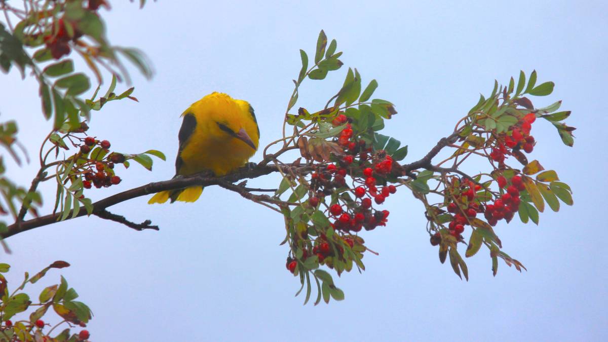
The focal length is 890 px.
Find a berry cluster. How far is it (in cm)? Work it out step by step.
Location: (101, 166)
Edges: (93, 138), (104, 186)
Size in pixels = sqrt((104 - 93)^2 + (186 - 138)^2) = 49 px
Actual size: about 4.8 cm
Depth = focal length * actual size / size in pixels = 890 * 4.8 / 49 = 87.2 cm
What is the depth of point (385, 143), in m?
0.810
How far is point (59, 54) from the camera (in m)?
0.614
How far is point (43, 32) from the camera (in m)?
0.611
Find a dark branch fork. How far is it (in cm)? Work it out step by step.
Location: (207, 181)
Edges: (0, 235), (456, 137)
Size in pixels = sqrt((456 - 0)^2 + (235 - 137)^2) = 466 px
Actual size: about 44.6 cm
Depth = focal length * actual size / size in pixels = 890 * 44.6 / 466 = 85.2 cm
